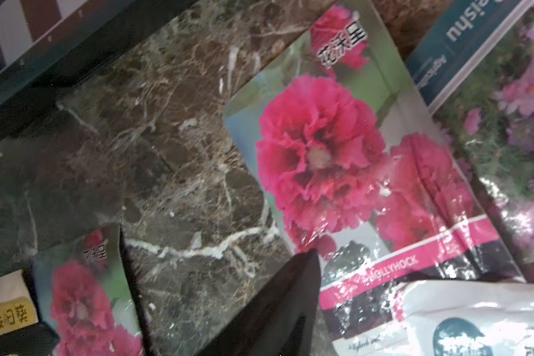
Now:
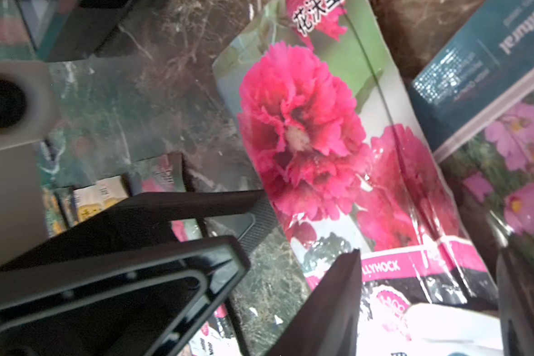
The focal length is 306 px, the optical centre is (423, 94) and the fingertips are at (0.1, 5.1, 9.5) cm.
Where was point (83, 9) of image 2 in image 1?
[30, 88]
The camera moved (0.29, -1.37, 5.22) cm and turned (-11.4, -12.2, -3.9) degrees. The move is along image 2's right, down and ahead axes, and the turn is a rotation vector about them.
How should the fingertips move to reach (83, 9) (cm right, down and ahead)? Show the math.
In image 1: (30, 88)
Lens distortion: small
Without the rotation = (30, 88) rotated by (11.4, 12.2, 3.9) degrees = (162, 13)
Shift in x = 162 - 83 = 79 px
Pixels from centre = 162 - 423 = -261 px
Depth = (focal length * move right - pixels from centre * move ahead) / shift = (306 * 0.29 - (-261) * 5.22) / 79 = (88.74 - (-1362.42)) / 79 = 1451.16 / 79 = 18.4 cm
Right of the camera ≈ -20.5 cm
Down from the camera ≈ -4.8 cm
From the fingertips = (right, down, depth) - fingertips = (-20.5, -4.8, 18.4) - (0.1, 5.1, 9.5) = (-20.6, -9.9, 8.9) cm
Would closing now pinch that exact spot? no
